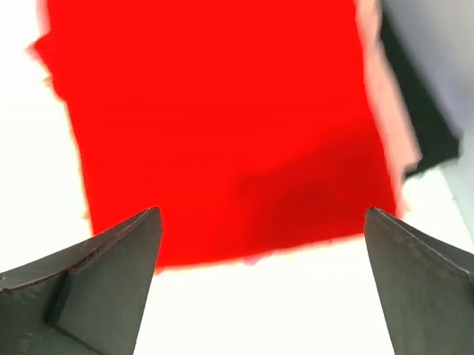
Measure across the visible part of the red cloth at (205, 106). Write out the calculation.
Physical span: about 20.6 cm
Edge pixels: (75, 134), (362, 74)
Apparent span = sqrt((362 - 75)^2 + (134 - 74)^2) = 293 px
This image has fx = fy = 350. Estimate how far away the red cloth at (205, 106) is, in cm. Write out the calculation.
Depth = focal length * physical span / apparent span = 350 * 20.6 / 293 = 24.6 cm
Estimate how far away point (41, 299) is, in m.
0.070
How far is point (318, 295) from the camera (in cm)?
33.8
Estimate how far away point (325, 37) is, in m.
0.236
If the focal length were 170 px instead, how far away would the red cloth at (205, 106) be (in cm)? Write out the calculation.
Depth = focal length * physical span / apparent span = 170 * 20.6 / 293 = 12.0 cm
